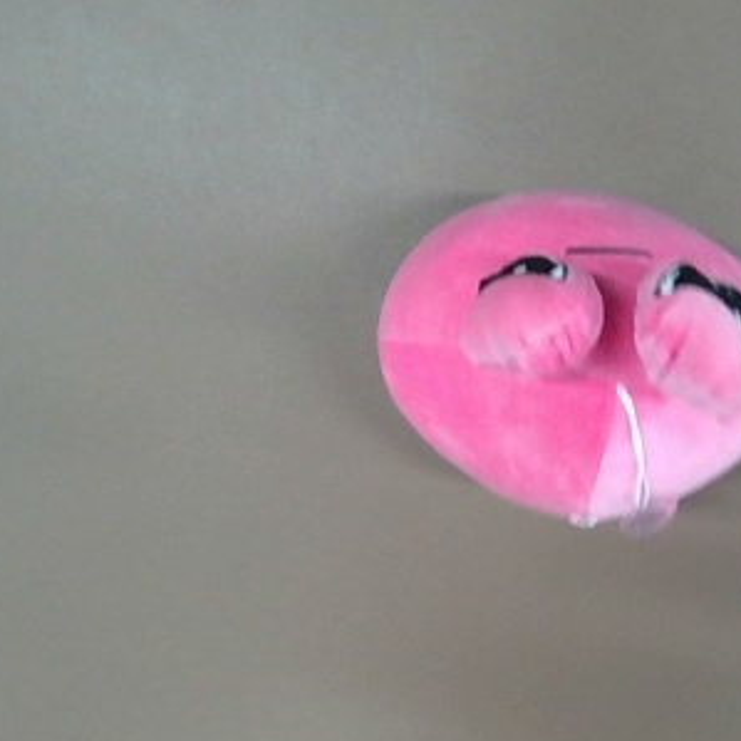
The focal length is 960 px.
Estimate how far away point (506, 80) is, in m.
0.48
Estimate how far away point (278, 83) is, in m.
0.49
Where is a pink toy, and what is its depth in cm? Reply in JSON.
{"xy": [583, 350], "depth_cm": 34.7}
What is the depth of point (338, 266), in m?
0.51
